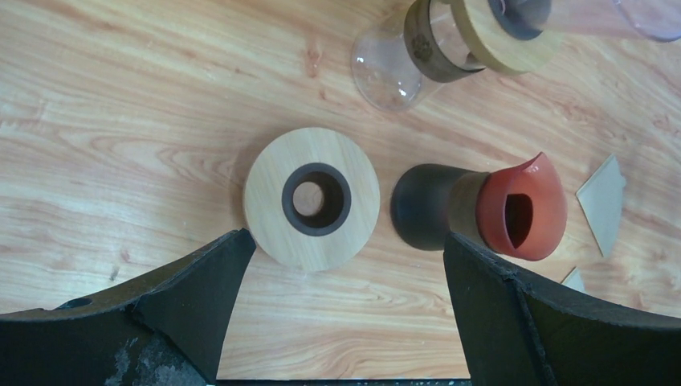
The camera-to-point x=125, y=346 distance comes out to 6.8 cm.
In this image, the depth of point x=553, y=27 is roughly 20.4 cm.
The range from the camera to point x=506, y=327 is 9.0 cm.
